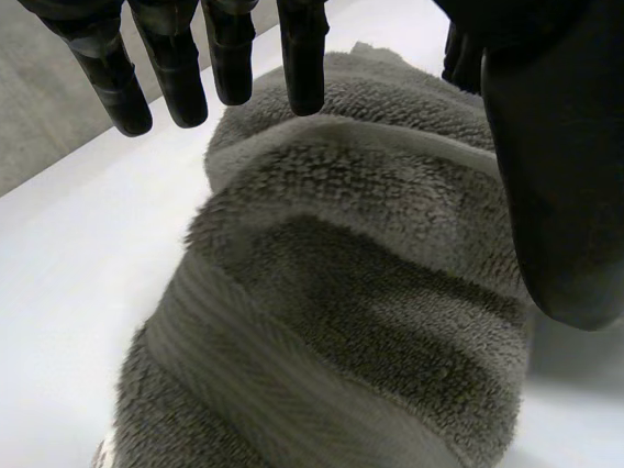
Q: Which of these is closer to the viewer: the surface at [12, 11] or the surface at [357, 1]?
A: surface at [12, 11]
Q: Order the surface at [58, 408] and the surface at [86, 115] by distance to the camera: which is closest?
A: surface at [58, 408]
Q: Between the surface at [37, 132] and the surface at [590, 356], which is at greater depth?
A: surface at [37, 132]
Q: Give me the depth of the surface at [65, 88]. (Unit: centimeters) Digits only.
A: 62.6
